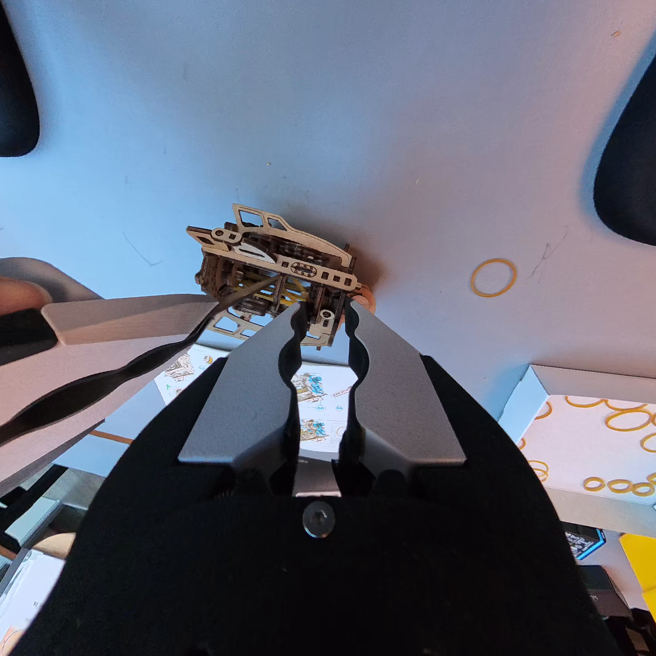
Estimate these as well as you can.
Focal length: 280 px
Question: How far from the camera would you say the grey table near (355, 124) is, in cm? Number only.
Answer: 15.5

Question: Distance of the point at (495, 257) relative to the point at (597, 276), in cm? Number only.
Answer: 6.4

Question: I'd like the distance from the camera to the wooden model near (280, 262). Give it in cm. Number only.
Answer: 14.2

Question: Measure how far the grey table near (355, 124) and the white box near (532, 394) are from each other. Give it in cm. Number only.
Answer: 22.5

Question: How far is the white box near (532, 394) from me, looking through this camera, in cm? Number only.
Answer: 21.2

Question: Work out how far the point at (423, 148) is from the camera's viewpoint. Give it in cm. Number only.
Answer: 15.6

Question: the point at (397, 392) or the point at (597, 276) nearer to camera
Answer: point at (397, 392)

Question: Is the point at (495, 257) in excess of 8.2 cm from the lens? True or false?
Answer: True.

